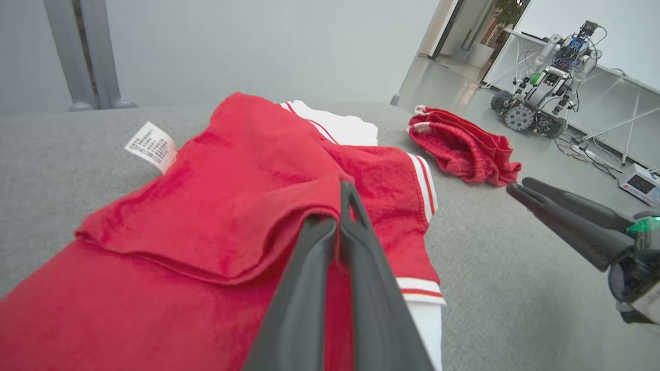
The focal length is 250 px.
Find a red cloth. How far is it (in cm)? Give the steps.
Pixel: (471, 151)
Opposite edges: (409, 126), (517, 173)
Span in pixels = √((517 - 409)² + (173 - 126)²) = 118 px
Real span ≈ 16.8 cm
Distance = focal length · real span / span in pixels = 250 · 16.8 / 118 = 35.6 cm
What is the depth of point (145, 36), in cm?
45.1
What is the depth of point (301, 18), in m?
0.615
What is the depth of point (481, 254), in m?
0.252
